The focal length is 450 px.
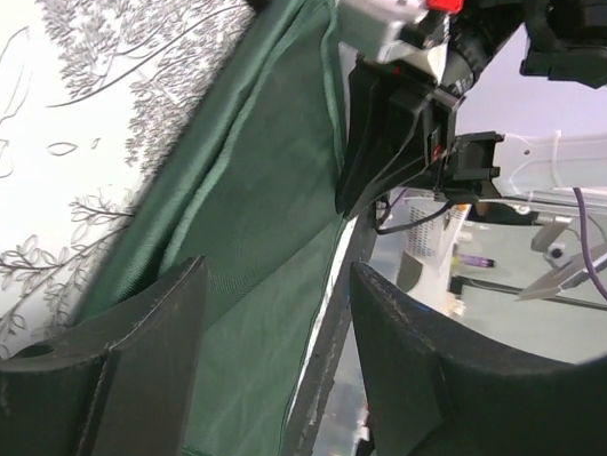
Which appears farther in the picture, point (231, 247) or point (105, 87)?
point (231, 247)

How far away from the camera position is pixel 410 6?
24.3cm

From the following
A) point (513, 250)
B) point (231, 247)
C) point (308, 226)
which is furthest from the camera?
point (513, 250)

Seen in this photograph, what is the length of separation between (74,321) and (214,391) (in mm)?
106

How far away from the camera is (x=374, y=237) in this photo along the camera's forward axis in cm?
62.6

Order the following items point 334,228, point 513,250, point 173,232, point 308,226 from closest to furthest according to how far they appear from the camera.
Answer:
point 173,232, point 308,226, point 334,228, point 513,250

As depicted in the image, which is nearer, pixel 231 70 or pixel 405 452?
pixel 405 452

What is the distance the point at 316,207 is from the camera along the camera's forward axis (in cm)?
31.5

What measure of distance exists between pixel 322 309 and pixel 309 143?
0.586 feet

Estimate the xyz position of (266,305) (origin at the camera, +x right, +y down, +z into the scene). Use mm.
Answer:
(-22, 45, 264)

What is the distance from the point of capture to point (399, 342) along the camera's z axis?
0.09m

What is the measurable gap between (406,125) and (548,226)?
902 millimetres

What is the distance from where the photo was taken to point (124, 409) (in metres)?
0.07

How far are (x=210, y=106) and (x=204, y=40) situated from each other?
0.02 metres

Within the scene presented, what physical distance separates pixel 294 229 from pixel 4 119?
0.646ft

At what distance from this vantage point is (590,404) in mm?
40

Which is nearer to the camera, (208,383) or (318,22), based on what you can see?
(208,383)

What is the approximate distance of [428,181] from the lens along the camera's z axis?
0.59 m

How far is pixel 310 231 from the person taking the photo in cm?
31.3

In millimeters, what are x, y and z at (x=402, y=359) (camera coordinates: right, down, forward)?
(19, 25, 86)

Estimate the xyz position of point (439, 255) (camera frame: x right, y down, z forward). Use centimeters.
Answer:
(35.5, 7.1, 119.2)

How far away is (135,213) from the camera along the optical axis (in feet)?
0.45

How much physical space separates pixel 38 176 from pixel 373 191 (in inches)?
11.33
